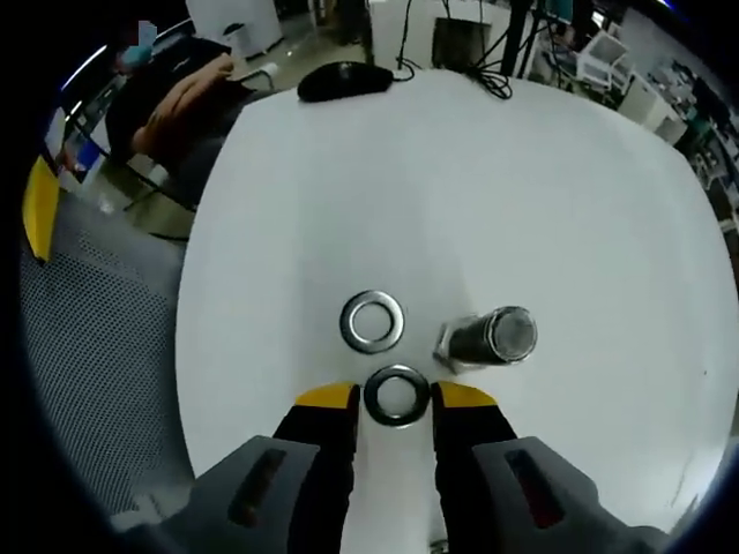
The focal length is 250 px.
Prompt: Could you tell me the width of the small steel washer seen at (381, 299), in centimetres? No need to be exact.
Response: 4 cm

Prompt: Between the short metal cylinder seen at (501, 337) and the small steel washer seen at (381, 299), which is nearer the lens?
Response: The short metal cylinder

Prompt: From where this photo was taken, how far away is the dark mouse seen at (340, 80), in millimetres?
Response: 206 mm

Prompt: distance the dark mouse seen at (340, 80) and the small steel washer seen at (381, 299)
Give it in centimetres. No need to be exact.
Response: 25 cm

